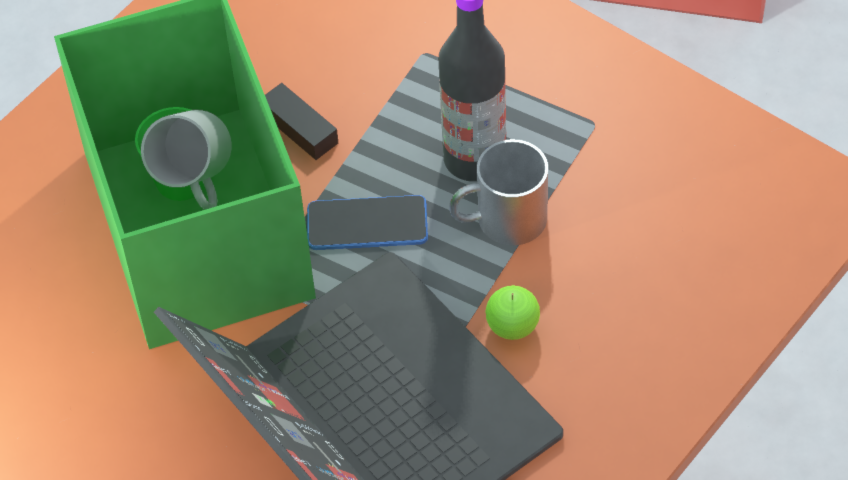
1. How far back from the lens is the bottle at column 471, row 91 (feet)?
~8.5 ft
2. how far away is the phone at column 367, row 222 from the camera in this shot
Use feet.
~8.8 ft
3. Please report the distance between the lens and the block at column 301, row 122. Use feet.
~9.1 ft
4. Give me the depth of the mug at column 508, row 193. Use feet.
~8.9 ft
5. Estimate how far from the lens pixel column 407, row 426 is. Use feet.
~8.3 ft
